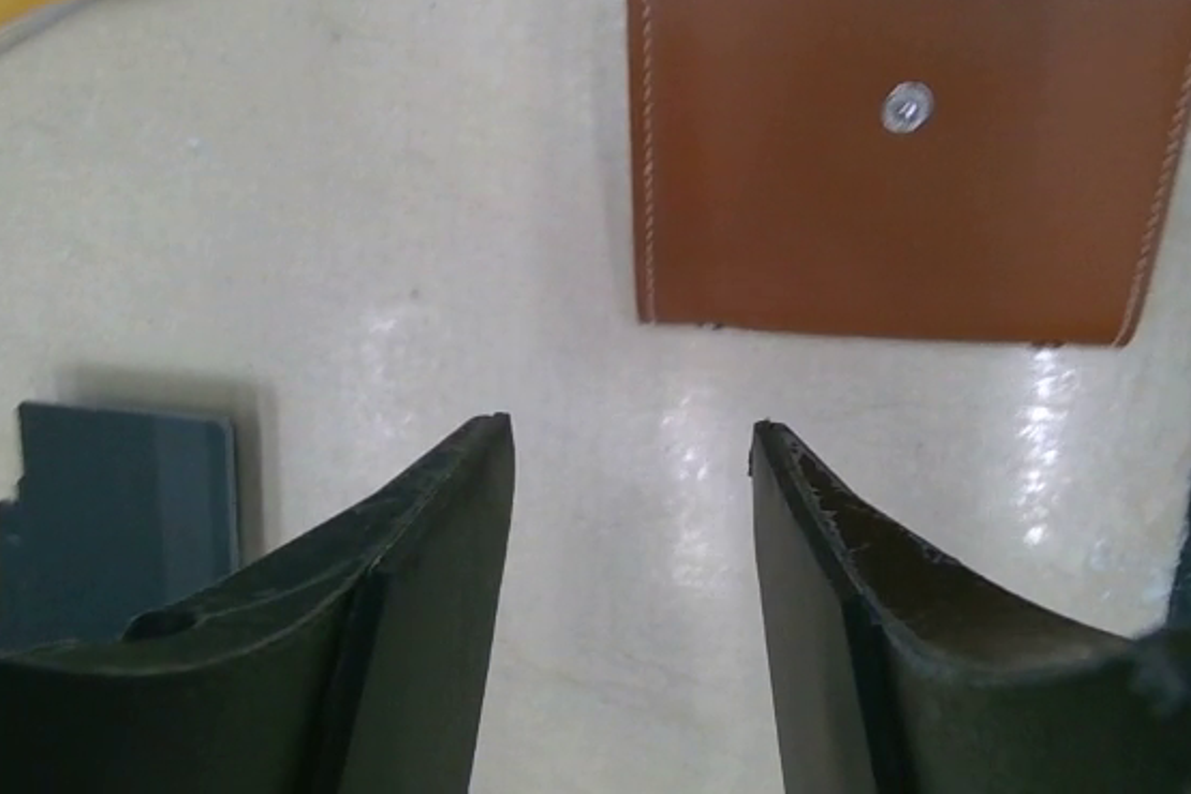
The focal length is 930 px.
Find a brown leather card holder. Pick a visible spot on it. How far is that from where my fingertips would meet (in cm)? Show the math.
Where the fingertips would meet: pixel (627, 439), depth ≈ 14.8 cm
Brown leather card holder: pixel (913, 123), depth ≈ 17.1 cm
Ahead = object depth - fingertip depth = 17.1 - 14.8 = 2.3 cm
Right of the fingertips ≈ 5.2 cm
Down from the fingertips ≈ -5.5 cm
Distance = √(ahead² + right² + down²) = √(2.3² + 5.2² + (-5.5)²) = 7.9 cm
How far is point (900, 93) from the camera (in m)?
0.17
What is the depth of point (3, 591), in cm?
23.2
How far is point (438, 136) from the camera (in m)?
0.21
